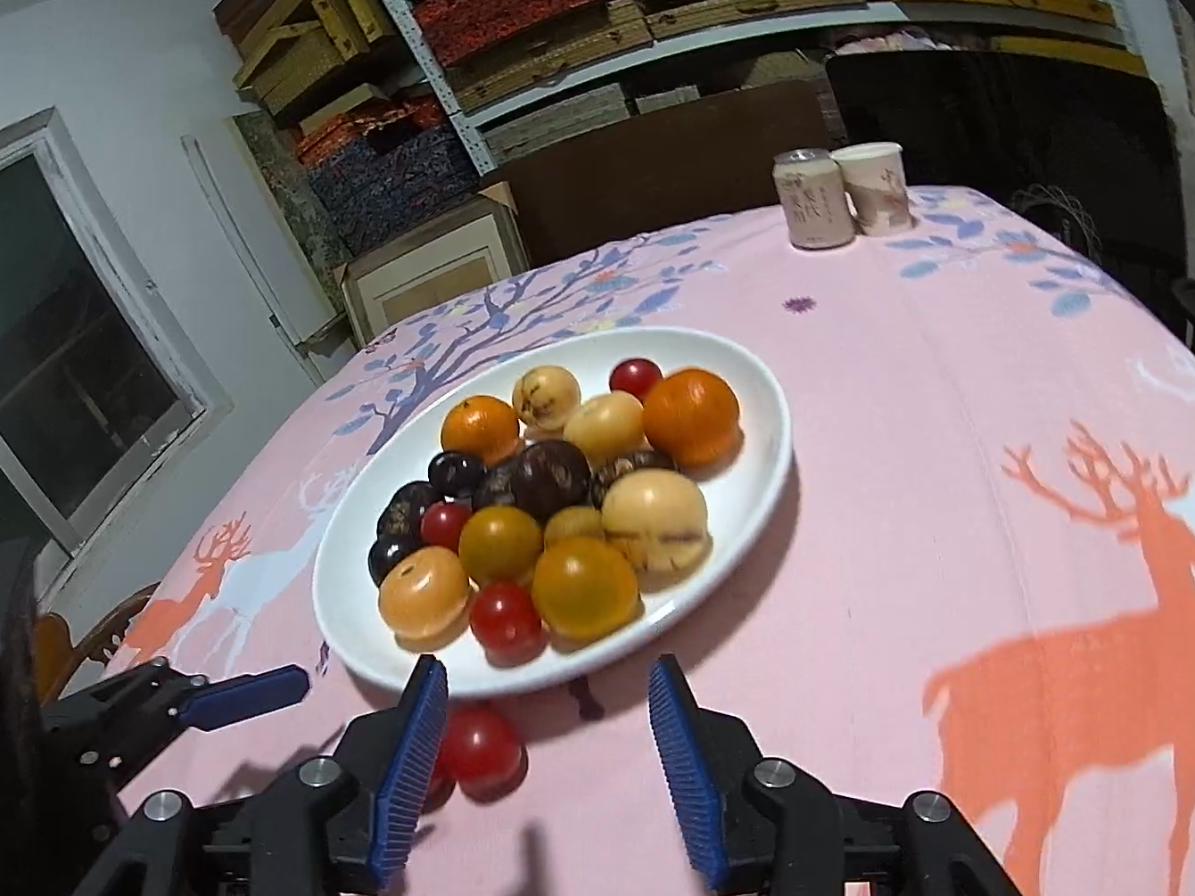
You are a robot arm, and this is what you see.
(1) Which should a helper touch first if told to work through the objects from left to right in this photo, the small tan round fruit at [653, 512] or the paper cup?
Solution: the small tan round fruit
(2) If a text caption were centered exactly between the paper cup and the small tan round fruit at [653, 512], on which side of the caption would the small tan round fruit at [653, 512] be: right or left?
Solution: left
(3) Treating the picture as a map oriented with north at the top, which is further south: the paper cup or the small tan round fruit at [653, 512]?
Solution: the small tan round fruit
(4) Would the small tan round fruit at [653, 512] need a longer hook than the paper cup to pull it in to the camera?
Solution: no
